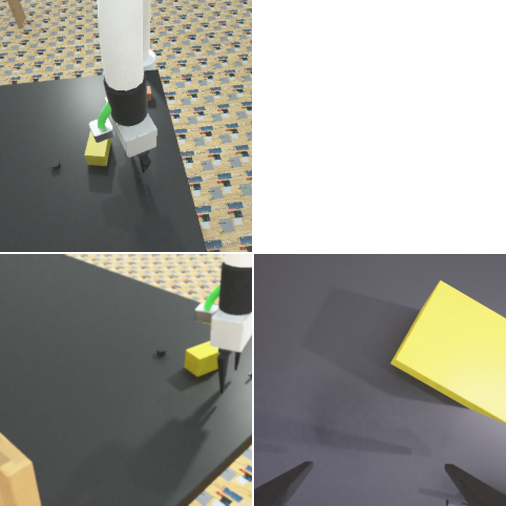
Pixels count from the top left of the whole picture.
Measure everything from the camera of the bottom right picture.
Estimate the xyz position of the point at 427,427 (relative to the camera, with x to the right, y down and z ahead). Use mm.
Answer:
(34, 34, 132)

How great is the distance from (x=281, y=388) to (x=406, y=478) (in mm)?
110

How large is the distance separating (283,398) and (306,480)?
0.062m

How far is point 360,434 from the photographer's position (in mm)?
132

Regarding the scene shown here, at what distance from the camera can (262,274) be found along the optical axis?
128mm

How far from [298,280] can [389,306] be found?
6.5 cm

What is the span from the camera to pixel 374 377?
130 mm

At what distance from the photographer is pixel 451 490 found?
0.134m

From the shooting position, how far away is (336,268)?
0.127 metres

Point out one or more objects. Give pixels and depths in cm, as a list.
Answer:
- block (474,355): 8.7 cm

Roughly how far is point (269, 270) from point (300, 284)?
2.3 centimetres

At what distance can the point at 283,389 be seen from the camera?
13.1 centimetres

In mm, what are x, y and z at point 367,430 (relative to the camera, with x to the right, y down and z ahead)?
(-9, 36, 132)

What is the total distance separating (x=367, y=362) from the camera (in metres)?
0.130

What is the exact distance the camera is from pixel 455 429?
13.2 cm
